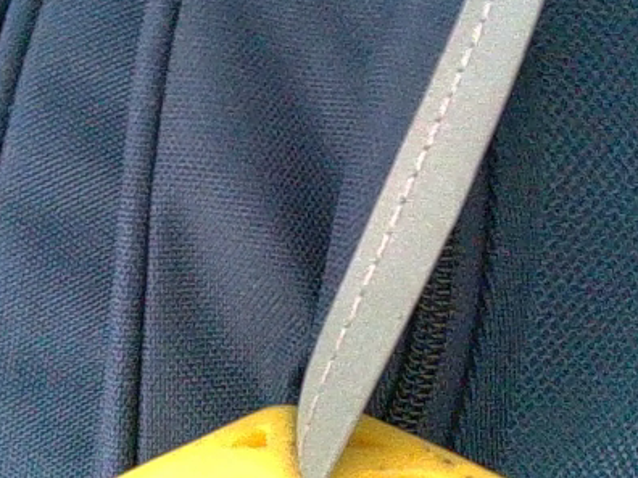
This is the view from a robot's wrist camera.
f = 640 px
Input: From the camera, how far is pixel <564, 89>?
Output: Looks like 3.5 in.
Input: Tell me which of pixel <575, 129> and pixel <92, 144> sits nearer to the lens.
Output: The nearer one is pixel <575, 129>.
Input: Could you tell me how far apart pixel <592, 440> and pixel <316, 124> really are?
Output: Approximately 2.5 in.
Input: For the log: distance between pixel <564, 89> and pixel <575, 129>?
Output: Approximately 0.2 in.
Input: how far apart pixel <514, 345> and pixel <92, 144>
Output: I get 3.1 in.
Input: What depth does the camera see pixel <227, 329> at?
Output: 4.1 in from the camera.
